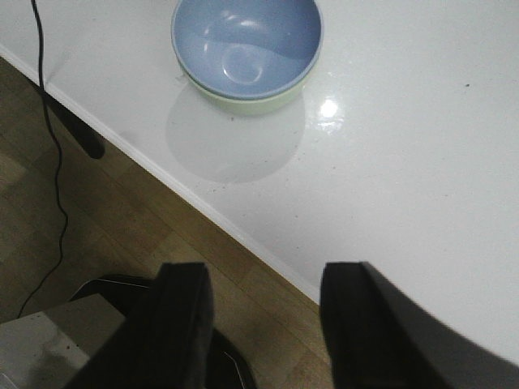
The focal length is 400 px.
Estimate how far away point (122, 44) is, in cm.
44.6
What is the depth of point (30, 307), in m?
1.103
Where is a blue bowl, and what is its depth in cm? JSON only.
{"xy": [245, 44], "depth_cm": 42.9}
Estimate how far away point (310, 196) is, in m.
0.374
